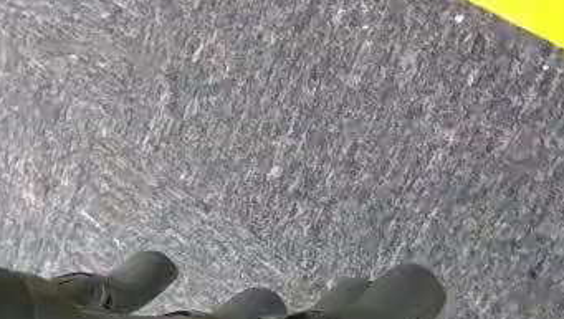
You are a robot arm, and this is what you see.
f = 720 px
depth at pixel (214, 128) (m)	1.033
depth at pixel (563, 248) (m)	0.798
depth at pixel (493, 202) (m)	0.833
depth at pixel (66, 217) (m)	1.211
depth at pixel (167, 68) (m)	1.069
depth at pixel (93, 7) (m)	1.145
